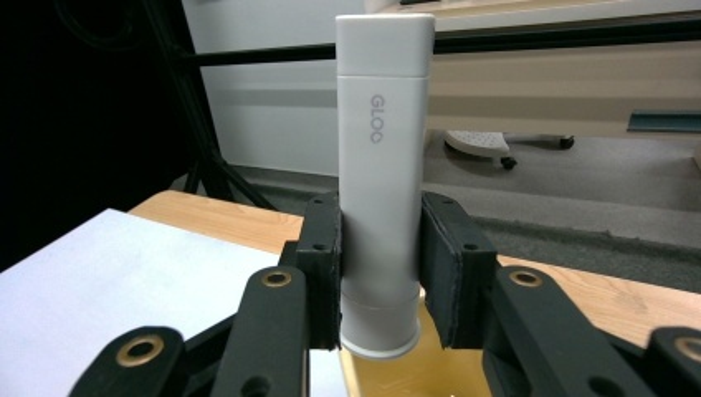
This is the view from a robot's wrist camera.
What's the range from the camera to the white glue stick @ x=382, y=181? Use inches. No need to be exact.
The z-distance from the camera to the white glue stick @ x=382, y=181 is 3 in.
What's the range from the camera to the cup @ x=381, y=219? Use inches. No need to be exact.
The z-distance from the camera to the cup @ x=381, y=219 is 3 in.
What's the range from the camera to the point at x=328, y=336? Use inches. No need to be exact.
The z-distance from the camera to the point at x=328, y=336 is 3 in.
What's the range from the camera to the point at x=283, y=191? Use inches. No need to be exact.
The z-distance from the camera to the point at x=283, y=191 is 71 in.
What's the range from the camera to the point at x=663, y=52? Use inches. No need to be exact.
The z-distance from the camera to the point at x=663, y=52 is 38 in.
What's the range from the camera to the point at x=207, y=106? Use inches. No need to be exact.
The z-distance from the camera to the point at x=207, y=106 is 57 in.
